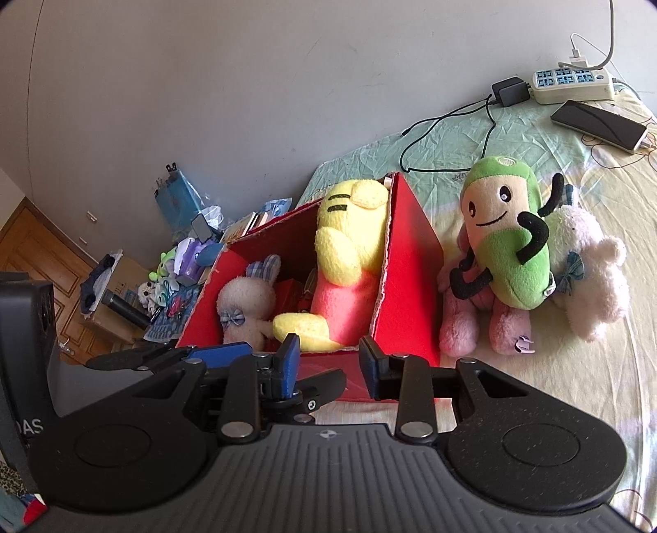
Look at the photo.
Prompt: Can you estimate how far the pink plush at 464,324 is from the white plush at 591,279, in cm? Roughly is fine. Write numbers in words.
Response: Twelve centimetres.

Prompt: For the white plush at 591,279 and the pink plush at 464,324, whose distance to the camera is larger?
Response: The pink plush.

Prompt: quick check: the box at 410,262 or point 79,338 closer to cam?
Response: The box at 410,262.

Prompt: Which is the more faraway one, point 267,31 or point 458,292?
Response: Point 267,31.

